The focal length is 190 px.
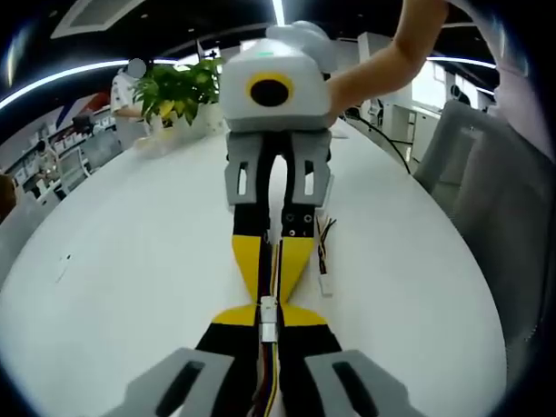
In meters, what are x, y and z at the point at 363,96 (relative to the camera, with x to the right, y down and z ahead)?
(0.119, -0.154, 0.211)

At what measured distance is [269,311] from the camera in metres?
0.112

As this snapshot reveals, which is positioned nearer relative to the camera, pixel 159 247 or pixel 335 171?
pixel 159 247

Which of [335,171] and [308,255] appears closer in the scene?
[308,255]

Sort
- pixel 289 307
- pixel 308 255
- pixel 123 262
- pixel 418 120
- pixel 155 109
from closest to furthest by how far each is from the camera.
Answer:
pixel 289 307 < pixel 308 255 < pixel 123 262 < pixel 155 109 < pixel 418 120

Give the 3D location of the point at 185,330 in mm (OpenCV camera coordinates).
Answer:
(-72, 95, 114)

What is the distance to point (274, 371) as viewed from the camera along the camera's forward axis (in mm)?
83

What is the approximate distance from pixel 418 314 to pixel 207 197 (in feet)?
0.967

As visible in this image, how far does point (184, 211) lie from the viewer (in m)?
0.248

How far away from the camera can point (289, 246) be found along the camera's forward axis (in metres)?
0.128

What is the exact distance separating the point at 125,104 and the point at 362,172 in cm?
132.6

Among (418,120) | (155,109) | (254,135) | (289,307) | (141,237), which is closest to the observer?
(289,307)

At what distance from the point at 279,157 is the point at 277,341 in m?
0.336

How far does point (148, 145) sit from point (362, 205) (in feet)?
2.158

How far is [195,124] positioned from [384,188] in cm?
58.4

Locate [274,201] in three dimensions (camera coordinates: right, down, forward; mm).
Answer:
(-4, -9, 249)

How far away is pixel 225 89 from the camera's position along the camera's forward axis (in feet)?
0.344

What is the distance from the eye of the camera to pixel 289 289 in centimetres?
12.3

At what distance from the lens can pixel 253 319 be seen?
0.282 feet

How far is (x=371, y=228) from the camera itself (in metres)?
0.192

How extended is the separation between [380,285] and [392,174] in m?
0.230

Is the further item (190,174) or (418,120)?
(418,120)

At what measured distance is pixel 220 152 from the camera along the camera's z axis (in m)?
0.449
